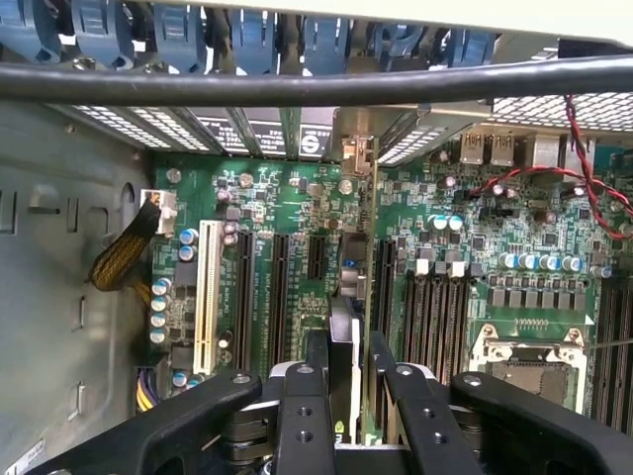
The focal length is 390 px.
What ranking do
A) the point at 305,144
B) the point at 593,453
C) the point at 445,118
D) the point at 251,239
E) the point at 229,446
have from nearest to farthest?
the point at 593,453 → the point at 229,446 → the point at 445,118 → the point at 305,144 → the point at 251,239

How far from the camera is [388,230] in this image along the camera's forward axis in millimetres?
233

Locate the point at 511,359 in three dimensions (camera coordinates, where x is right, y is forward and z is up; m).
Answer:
(0.121, 0.237, -0.072)

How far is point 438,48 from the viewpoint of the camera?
0.115 meters

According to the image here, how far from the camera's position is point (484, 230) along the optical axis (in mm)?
235

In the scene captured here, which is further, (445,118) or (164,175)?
(164,175)

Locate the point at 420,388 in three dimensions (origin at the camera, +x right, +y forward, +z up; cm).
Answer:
(2.7, 10.0, -3.8)

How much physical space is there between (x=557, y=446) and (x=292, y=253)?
0.547 ft

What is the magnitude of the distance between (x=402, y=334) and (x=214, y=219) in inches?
5.16

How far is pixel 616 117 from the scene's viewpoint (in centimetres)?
17.3

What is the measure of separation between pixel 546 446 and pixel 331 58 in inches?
4.24

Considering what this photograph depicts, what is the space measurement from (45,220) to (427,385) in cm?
14.2

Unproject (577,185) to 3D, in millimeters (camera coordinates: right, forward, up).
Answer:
(153, 225, 33)

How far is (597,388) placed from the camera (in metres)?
0.242

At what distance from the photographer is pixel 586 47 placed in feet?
0.311

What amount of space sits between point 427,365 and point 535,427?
153mm

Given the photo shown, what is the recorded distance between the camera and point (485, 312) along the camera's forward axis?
23.7 cm

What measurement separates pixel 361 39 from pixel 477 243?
6.28 inches

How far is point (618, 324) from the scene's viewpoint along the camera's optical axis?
23.9 cm

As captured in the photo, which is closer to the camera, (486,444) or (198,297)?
(486,444)

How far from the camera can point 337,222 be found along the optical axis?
230mm

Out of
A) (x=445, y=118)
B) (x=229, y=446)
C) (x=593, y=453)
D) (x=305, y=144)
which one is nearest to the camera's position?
(x=593, y=453)

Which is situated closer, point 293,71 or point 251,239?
point 293,71
